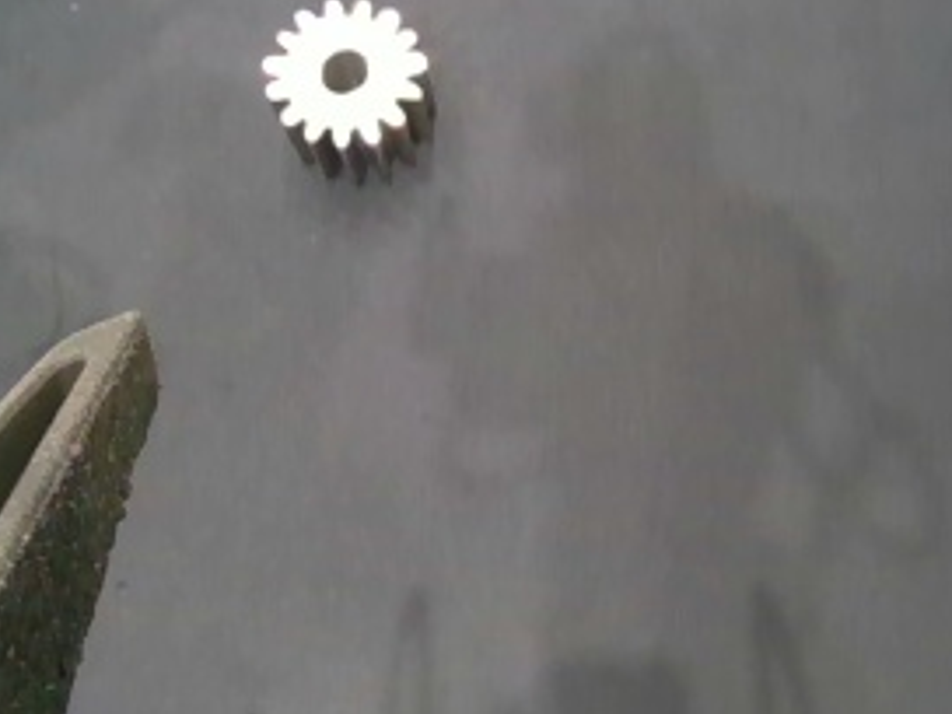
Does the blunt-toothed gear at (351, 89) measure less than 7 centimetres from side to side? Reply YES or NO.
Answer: YES
